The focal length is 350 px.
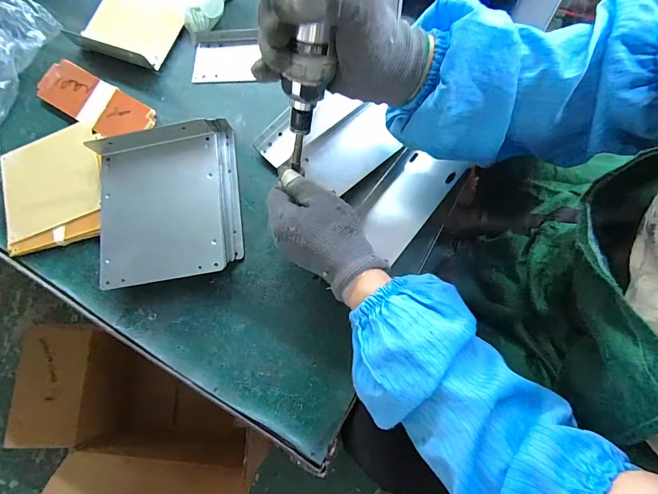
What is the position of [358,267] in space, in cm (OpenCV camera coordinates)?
(2.3, 1.7, 28.4)

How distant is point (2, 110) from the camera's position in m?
0.45

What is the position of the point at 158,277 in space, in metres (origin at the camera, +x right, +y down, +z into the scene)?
(-0.178, 0.032, 0.370)

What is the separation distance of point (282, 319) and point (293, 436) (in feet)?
0.37

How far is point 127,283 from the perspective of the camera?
37.1 cm

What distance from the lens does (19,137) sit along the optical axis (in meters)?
0.46

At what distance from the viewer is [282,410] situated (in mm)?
354

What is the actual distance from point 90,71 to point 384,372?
1.722 feet

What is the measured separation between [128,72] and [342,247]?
39.4 centimetres

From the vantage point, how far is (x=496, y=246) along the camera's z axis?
535 mm

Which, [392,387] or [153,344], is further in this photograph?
[153,344]

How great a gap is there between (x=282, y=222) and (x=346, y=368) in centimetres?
16.5

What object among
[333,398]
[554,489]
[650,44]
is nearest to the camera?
[554,489]

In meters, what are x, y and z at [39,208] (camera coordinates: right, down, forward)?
(-0.342, -0.046, 0.419)

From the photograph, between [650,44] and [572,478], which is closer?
[572,478]

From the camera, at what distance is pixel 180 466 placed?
818 mm

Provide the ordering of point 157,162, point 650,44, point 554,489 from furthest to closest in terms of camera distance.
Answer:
point 157,162
point 650,44
point 554,489

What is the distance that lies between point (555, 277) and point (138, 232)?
1.529ft

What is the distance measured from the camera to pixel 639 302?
0.22 meters

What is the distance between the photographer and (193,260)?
373 millimetres

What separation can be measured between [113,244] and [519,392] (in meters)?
0.41

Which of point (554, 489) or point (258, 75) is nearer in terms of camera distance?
point (554, 489)

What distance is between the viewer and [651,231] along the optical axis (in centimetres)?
22.6
